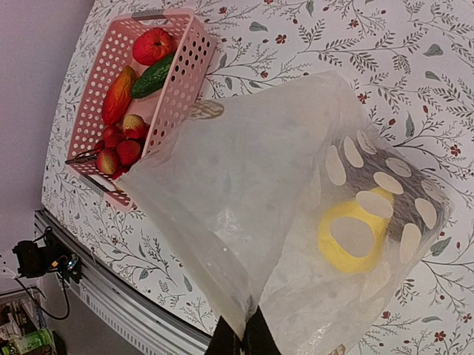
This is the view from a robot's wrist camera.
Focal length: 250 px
### If the gripper and the green cucumber @ (152, 80) were listed in the camera's left-to-right order, would the green cucumber @ (152, 80) come last? Format: JSON
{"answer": "no"}

### Is the green cucumber @ (152, 80) most distant from the left or right edge of the photo? Format: JSON
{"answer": "right"}

